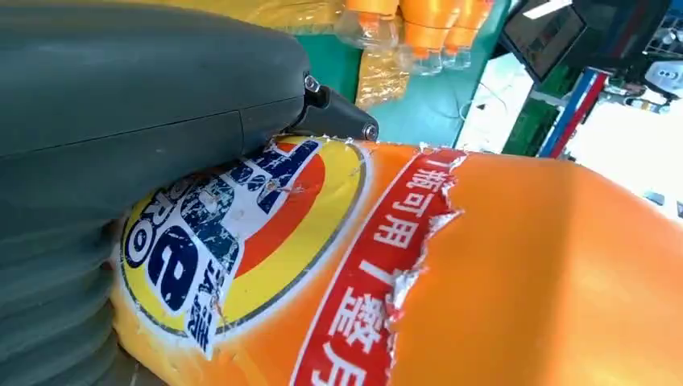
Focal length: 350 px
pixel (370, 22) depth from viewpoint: 35 centimeters
